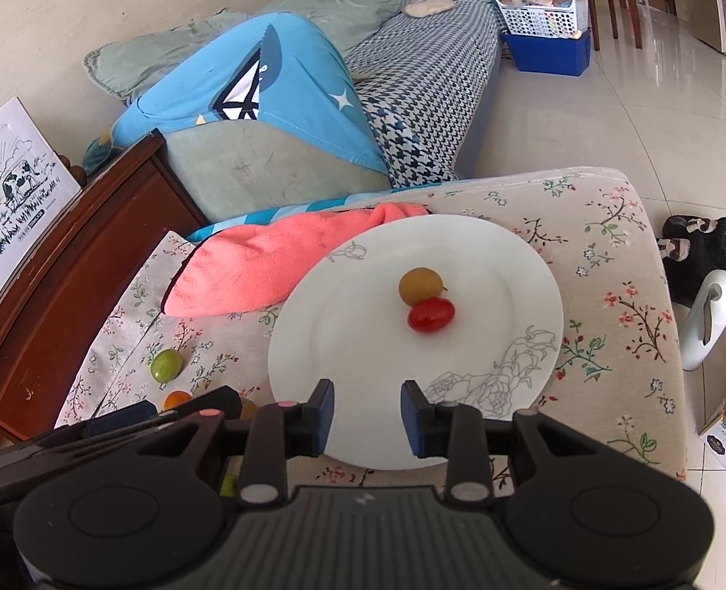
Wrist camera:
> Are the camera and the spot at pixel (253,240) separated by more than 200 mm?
yes
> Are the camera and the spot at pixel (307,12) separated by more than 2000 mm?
no
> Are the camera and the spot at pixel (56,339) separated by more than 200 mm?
yes
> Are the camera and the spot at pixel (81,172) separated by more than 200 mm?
yes
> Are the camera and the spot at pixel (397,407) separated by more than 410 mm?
no
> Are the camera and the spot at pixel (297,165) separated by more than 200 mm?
yes
